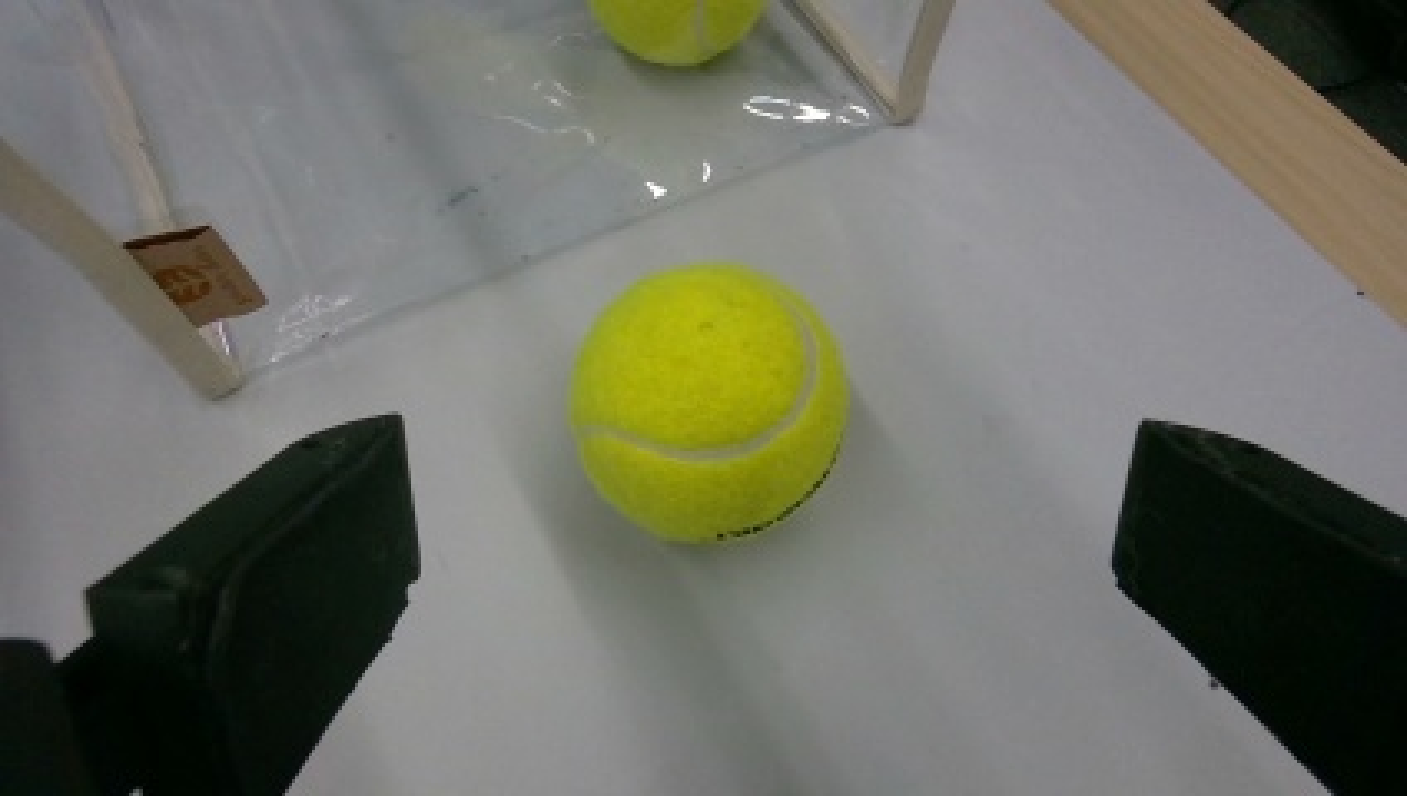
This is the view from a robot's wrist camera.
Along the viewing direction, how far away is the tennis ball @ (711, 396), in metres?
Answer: 0.144 metres.
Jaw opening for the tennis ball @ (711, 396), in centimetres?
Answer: 6.1 centimetres.
